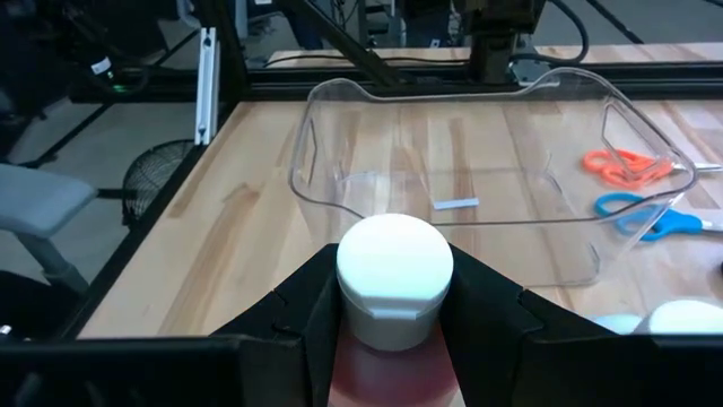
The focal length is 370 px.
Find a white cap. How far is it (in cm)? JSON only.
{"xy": [395, 263], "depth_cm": 8.9}
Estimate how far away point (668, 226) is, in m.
0.314
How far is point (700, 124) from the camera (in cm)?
42.9
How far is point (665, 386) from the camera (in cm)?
3.6
